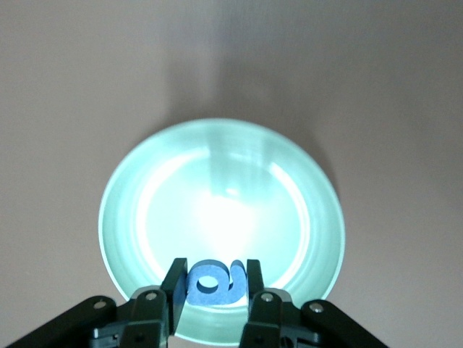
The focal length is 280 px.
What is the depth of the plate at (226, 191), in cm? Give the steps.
Physical size ≈ 18.9 cm
Edges: (101, 205), (342, 216)
Apparent size = √((342 − 101)² + (216 − 205)²) = 241 px
Distance = focal length × physical size / apparent size = 280 × 18.9 / 241 = 22.0 cm
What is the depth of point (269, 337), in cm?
8.6
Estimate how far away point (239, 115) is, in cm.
22.5
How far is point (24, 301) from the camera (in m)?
0.29
